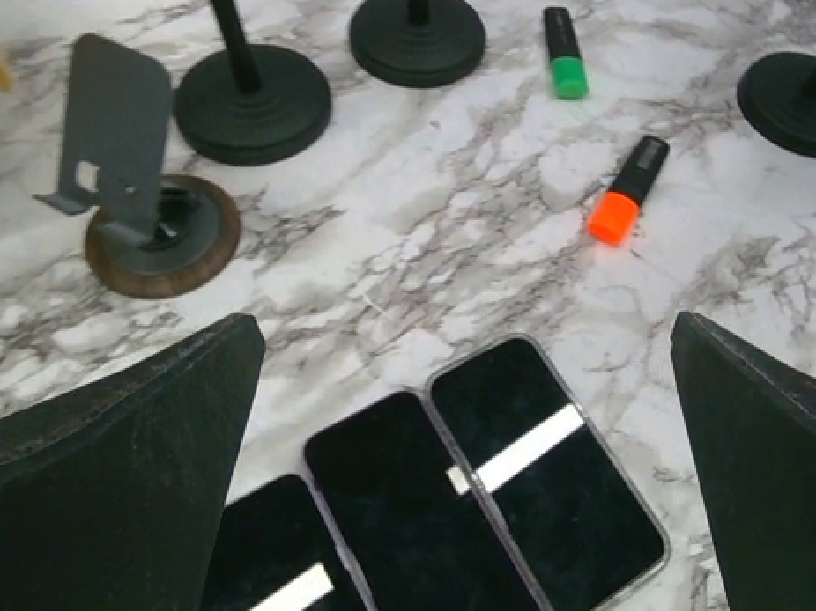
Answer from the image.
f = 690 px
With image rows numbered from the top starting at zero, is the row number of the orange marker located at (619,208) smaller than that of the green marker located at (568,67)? No
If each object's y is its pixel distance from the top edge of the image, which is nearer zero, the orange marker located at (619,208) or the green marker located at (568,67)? The green marker
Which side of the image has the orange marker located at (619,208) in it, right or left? Right
